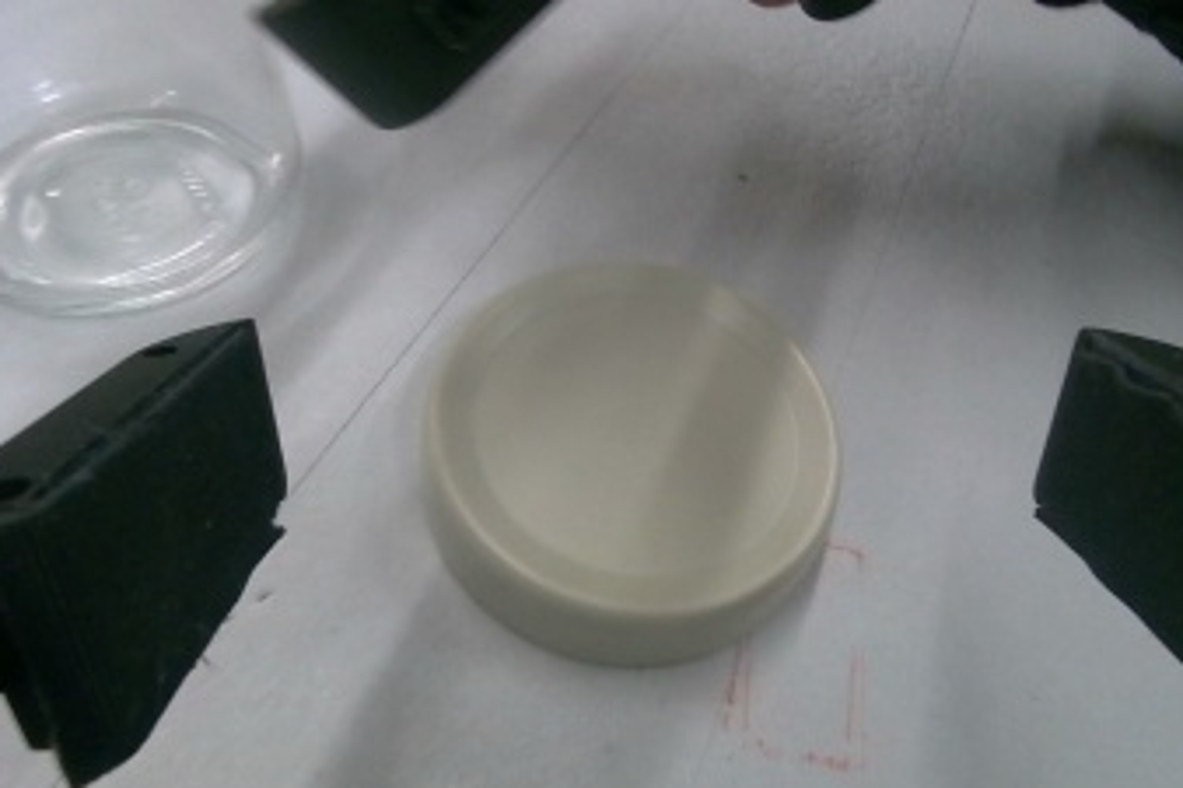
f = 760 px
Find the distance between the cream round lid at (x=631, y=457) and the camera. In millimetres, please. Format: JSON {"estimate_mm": 140}
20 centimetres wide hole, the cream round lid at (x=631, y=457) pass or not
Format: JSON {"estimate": true}
